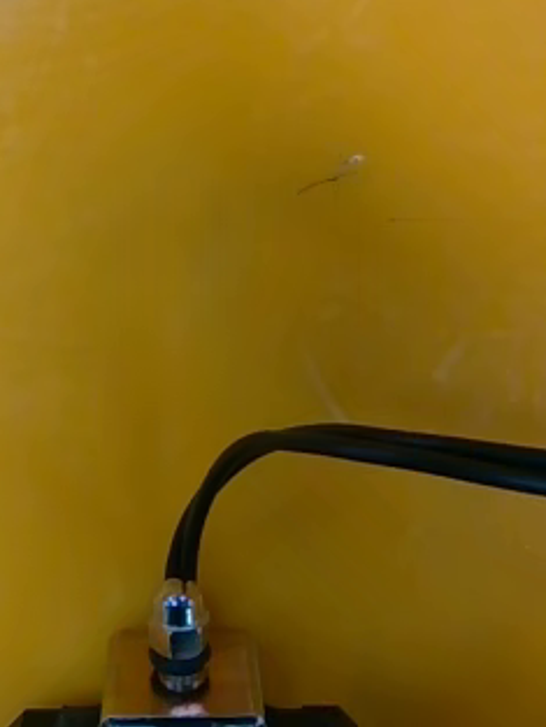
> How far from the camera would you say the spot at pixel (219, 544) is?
10.1 centimeters
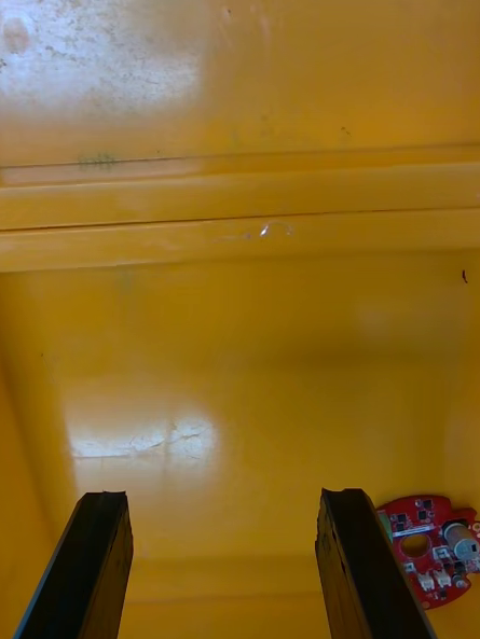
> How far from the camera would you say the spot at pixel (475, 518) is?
29.3 centimeters
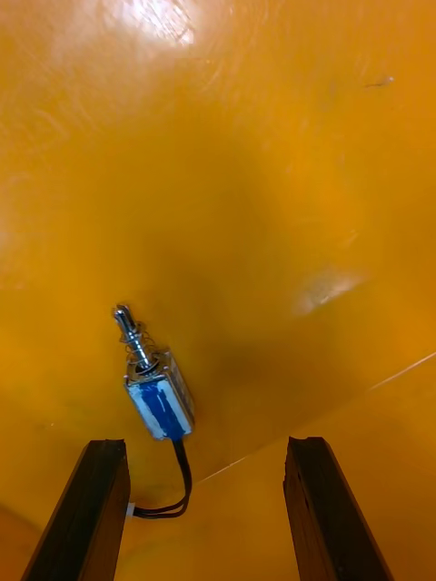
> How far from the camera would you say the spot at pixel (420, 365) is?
13.6 centimeters
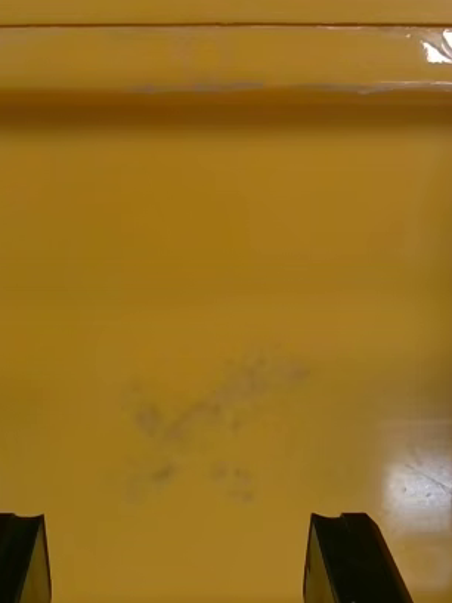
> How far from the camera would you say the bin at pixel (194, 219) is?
22.5 centimeters
